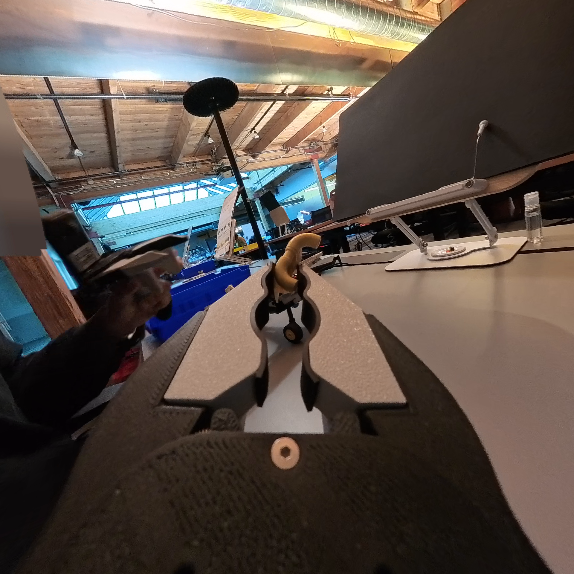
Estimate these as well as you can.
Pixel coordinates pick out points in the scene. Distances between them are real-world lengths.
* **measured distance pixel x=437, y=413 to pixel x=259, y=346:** 5.2cm.
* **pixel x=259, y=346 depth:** 7.9cm.
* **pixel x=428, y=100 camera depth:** 43.1cm.
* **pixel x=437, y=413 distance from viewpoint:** 6.1cm.
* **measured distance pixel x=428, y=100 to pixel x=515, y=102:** 14.5cm.
